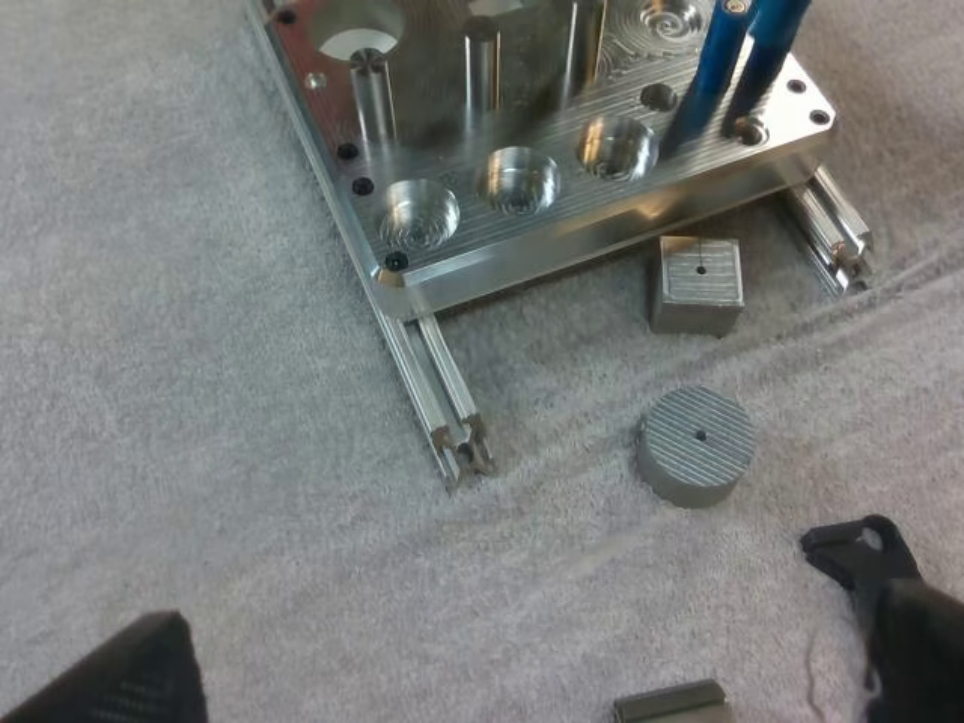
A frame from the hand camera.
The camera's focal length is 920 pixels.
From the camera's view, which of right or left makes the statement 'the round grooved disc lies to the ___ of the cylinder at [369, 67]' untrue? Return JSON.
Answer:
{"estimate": "left"}
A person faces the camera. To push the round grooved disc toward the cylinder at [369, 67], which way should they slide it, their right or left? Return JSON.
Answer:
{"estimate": "right"}
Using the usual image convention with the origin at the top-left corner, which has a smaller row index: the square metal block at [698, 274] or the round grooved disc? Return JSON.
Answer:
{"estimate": "the square metal block"}
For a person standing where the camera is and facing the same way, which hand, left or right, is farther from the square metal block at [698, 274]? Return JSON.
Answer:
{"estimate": "left"}
